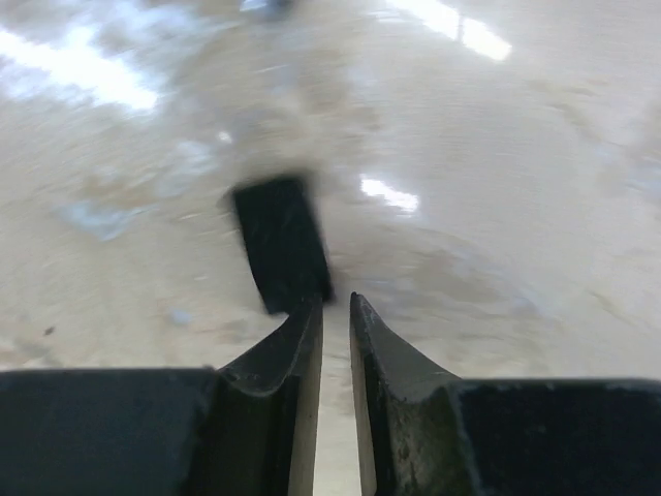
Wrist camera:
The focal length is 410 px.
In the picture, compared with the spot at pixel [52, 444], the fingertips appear higher.
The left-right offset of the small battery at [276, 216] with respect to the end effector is 20 millimeters left.
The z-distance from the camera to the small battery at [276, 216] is 141 millimeters.
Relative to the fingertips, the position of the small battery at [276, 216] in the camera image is higher.
